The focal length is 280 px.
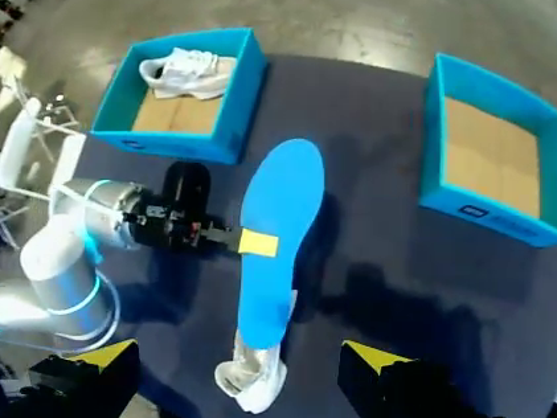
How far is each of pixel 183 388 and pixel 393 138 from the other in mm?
757

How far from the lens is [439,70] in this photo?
43.9 cm

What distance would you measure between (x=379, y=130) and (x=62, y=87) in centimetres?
320.8

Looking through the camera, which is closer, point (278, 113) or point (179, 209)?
point (179, 209)

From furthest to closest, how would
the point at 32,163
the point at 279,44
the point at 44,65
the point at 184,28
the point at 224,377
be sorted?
the point at 44,65 > the point at 32,163 > the point at 184,28 > the point at 279,44 > the point at 224,377

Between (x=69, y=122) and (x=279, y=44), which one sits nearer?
(x=279, y=44)

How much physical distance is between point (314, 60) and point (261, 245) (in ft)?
1.857

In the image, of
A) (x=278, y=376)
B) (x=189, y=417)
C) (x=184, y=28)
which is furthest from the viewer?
(x=184, y=28)

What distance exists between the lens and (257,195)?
0.326 meters

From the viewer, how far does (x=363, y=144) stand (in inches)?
22.86

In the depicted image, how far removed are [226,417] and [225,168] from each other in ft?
1.924

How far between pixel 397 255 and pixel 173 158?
56.8 centimetres

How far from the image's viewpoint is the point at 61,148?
1.932 m

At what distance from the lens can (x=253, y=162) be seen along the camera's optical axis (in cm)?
62.0

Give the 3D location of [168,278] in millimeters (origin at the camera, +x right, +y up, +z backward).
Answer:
(-256, -160, -601)

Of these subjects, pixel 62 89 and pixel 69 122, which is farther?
pixel 62 89

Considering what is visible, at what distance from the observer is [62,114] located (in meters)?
2.066

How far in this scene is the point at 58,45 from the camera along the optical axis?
2471 millimetres

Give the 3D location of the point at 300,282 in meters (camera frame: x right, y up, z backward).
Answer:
(0.047, -0.146, -0.547)

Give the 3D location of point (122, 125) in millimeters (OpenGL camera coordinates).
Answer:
(-430, 253, -678)

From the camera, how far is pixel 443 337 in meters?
0.467

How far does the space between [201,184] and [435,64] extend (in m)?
0.521

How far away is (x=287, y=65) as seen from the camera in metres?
0.659
